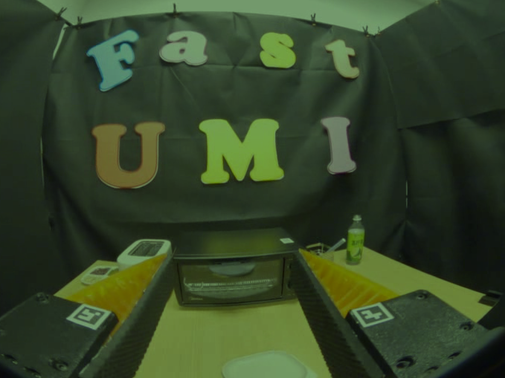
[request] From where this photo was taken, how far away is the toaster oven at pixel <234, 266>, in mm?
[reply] ~540 mm
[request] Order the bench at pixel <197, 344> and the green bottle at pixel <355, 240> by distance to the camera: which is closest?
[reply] the bench
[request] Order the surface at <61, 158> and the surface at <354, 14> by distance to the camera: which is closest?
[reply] the surface at <61, 158>
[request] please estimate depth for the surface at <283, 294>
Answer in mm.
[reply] ~601 mm
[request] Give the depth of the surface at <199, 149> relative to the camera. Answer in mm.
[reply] ~969 mm
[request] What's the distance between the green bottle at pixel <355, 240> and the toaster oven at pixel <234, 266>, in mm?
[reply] ~466 mm
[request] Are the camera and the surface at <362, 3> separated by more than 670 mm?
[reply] yep
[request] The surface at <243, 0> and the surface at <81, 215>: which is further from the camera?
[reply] the surface at <243, 0>
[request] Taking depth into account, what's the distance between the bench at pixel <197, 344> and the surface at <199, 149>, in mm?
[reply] ~810 mm
